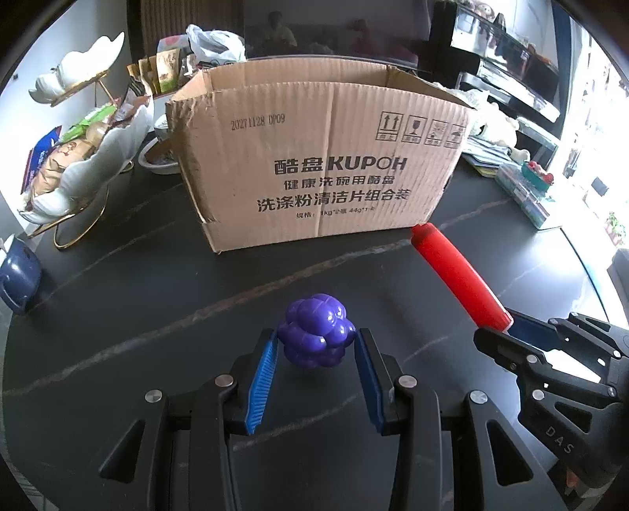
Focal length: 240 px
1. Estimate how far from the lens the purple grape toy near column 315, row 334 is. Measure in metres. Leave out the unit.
0.105
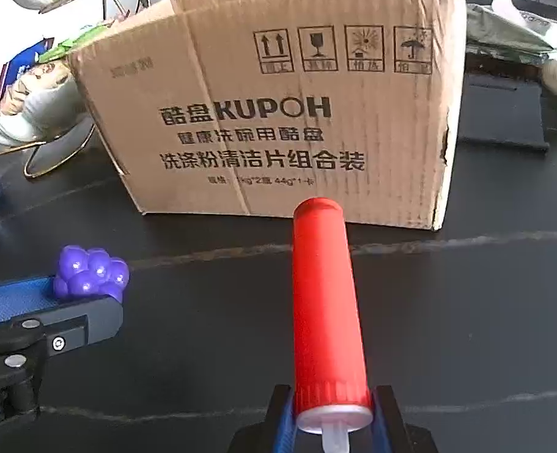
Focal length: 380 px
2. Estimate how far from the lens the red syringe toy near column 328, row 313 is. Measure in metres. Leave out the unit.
0.123
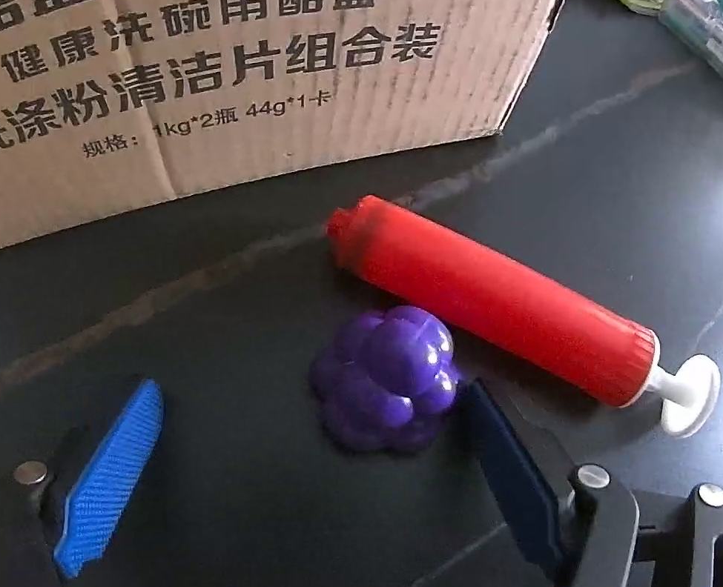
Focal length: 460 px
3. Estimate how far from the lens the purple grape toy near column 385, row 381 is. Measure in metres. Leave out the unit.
0.104
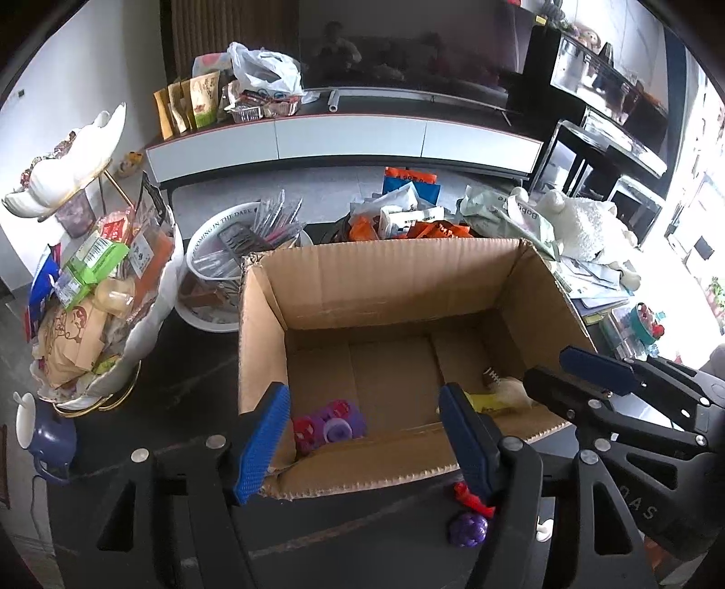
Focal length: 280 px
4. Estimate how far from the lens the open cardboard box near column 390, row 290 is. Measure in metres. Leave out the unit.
0.214
